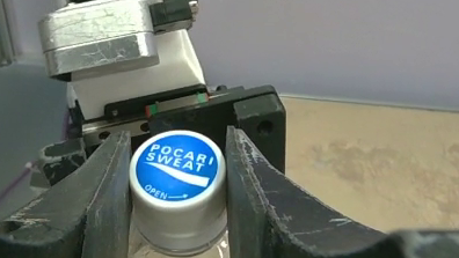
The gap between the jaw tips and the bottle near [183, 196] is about 0.040 meters.
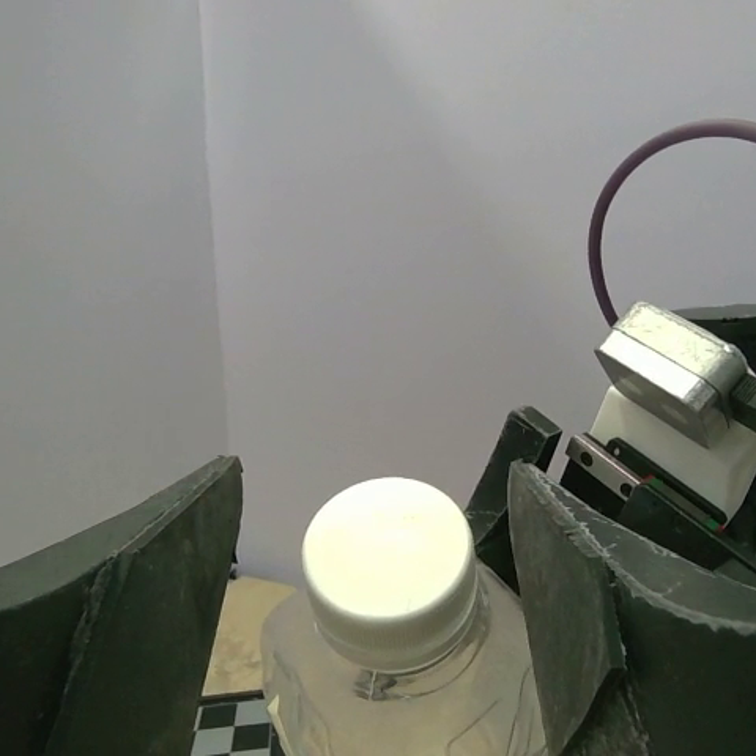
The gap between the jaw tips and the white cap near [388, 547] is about 0.017 meters.
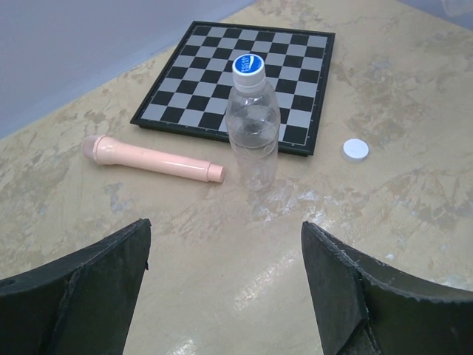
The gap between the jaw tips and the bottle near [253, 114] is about 0.175 meters.
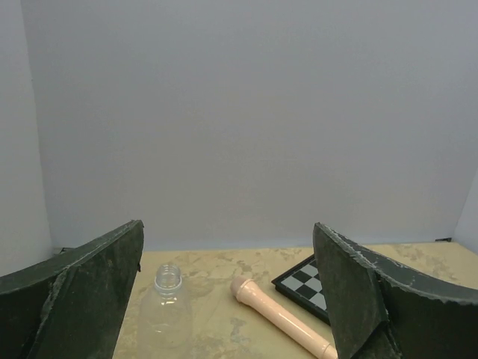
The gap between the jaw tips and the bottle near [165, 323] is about 0.255 meters.
